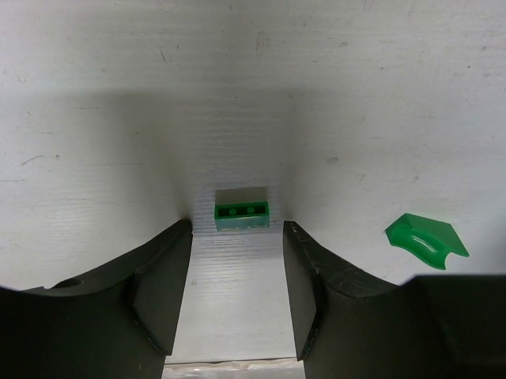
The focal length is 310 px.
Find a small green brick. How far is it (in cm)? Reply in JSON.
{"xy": [241, 216], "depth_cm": 13.5}
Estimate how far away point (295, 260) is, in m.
0.11
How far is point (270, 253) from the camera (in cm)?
17.3
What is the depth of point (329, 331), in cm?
6.5
